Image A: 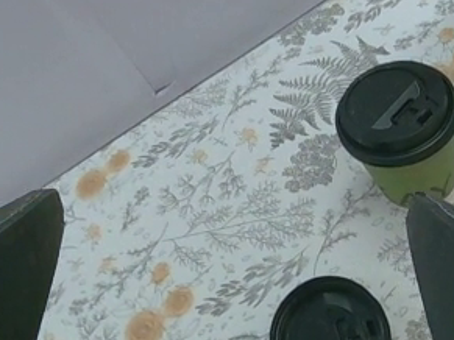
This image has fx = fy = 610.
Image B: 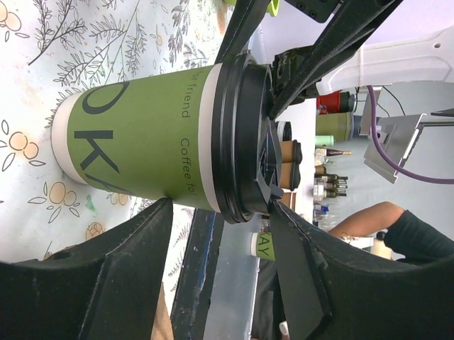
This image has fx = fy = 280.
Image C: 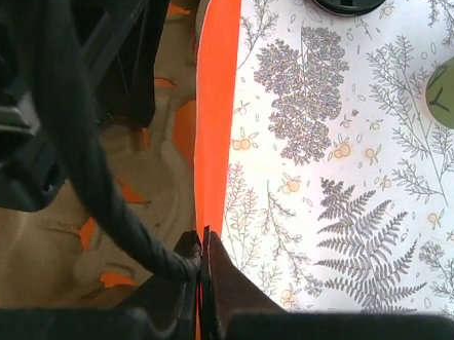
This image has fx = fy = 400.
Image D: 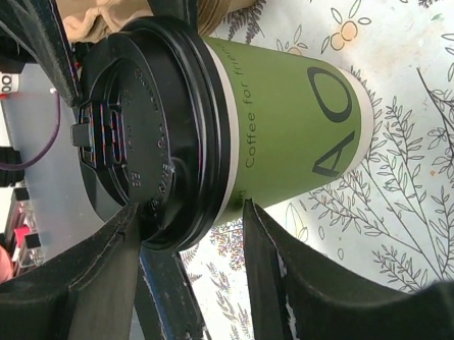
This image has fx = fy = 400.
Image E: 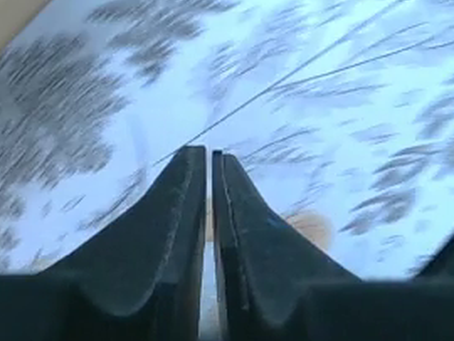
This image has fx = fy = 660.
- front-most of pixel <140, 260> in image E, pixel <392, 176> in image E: pixel <140, 260> in image E
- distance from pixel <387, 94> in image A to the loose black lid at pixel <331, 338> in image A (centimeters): 19
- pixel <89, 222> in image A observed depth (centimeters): 67
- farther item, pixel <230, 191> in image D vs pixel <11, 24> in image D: pixel <11, 24> in image D
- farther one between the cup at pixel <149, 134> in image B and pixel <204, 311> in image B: pixel <204, 311> in image B
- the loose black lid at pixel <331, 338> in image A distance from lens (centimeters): 47
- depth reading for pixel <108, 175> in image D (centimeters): 16
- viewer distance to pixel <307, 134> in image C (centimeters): 39
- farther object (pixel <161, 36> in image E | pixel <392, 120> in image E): pixel <392, 120> in image E
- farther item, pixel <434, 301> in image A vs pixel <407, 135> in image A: pixel <407, 135> in image A
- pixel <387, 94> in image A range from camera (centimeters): 45
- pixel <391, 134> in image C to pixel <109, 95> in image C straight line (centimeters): 32
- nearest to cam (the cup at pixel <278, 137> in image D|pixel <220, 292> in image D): cup at pixel <278, 137> in image D
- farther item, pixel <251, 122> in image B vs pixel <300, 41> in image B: pixel <300, 41> in image B
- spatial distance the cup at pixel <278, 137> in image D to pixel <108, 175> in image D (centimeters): 7
